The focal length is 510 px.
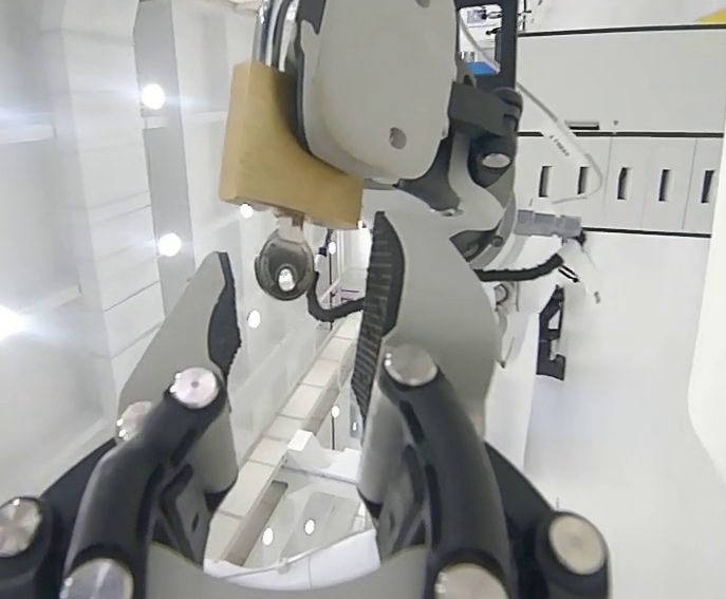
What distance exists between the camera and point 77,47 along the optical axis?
373.7 centimetres

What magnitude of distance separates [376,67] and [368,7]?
14 millimetres

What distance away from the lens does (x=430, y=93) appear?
0.442ft

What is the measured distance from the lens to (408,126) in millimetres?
130

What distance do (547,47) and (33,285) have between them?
438.3 cm

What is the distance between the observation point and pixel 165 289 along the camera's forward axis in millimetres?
5332

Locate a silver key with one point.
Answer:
(284,265)

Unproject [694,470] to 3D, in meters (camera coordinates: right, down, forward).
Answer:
(1.364, 0.702, 2.358)

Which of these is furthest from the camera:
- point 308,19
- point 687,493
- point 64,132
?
point 64,132

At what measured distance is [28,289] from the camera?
413.5 centimetres

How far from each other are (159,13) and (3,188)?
2228mm

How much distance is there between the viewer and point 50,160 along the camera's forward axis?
4045 mm

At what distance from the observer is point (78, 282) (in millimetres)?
4576

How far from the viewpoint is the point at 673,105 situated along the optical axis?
183.6 cm

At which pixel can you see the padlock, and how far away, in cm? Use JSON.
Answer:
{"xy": [273, 154], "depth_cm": 11.9}

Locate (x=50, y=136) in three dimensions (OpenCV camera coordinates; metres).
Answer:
(-2.737, -1.442, 3.982)

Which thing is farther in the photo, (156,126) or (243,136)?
(156,126)

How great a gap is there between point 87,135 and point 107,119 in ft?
0.889
